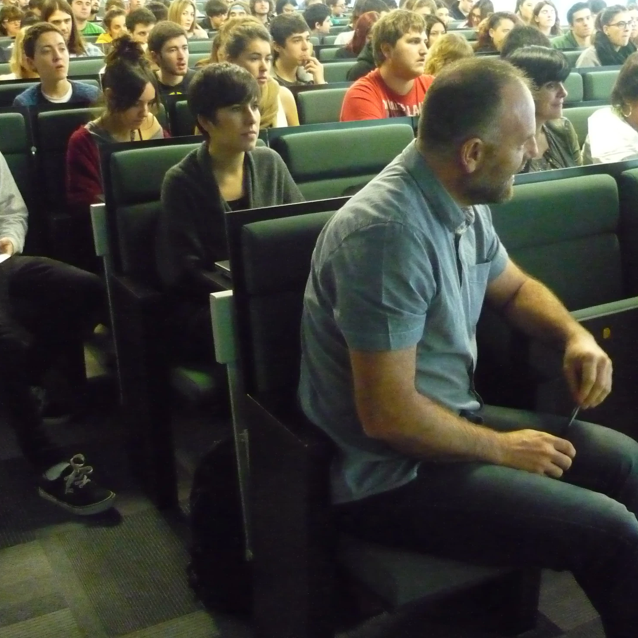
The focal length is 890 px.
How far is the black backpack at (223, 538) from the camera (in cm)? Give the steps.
Edges: (216, 443), (236, 616)
Actual size ≈ 37.3 cm
Size in pixels = √((236 − 216)² + (616 − 443)²) = 174 px
Distance = focal length × actual size / size in pixels = 890 × 37.3 / 174 = 190.8 cm
